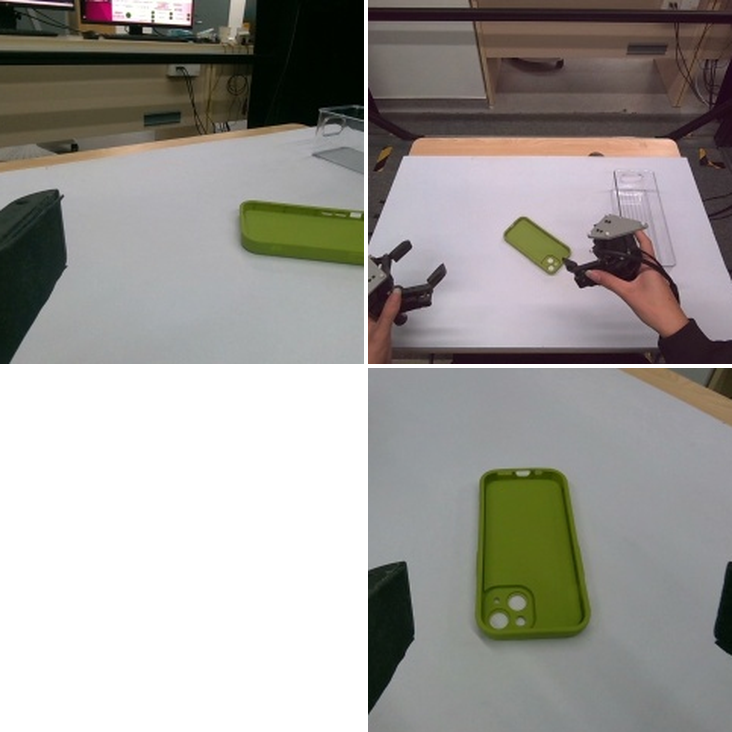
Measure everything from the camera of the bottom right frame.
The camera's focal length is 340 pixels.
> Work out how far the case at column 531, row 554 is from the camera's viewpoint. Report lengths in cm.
roughly 25.8 centimeters
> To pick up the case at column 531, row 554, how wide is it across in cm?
roughly 7.7 centimeters
